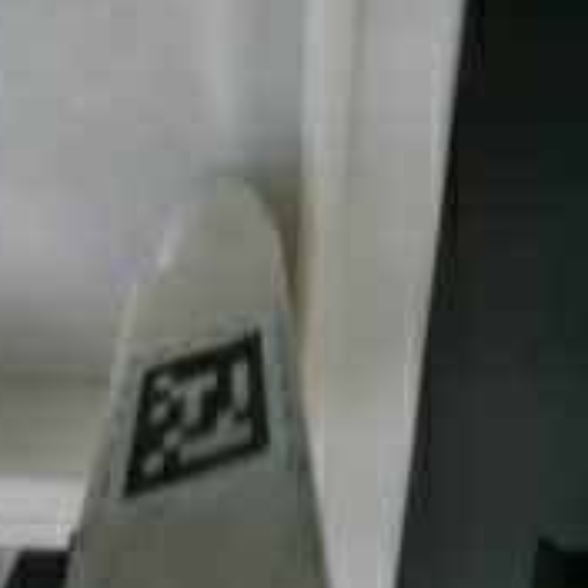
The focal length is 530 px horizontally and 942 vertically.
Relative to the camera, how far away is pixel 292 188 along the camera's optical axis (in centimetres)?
13.8

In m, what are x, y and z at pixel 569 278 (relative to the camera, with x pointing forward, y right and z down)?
(0.156, 0.079, -0.002)

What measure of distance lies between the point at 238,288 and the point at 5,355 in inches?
3.00

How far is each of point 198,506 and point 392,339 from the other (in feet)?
0.21

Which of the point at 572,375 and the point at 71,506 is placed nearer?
the point at 71,506

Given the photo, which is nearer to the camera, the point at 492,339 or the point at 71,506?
the point at 71,506

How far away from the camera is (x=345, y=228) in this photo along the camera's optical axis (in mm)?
116

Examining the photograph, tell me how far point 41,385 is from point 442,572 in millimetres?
128

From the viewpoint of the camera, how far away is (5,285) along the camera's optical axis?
0.13 meters

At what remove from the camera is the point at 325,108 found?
10.9cm

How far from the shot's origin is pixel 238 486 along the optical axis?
7.1 centimetres

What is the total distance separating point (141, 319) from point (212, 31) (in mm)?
47

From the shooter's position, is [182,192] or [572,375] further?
[572,375]

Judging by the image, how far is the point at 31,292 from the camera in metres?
0.14

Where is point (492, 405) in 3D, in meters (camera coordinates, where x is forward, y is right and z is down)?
(0.163, 0.060, 0.019)

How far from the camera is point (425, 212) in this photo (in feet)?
0.38

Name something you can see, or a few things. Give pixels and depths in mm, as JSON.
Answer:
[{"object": "slab", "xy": [48, 138], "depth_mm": 127}, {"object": "leg", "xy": [208, 439], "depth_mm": 78}]

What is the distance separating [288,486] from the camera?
7.0cm
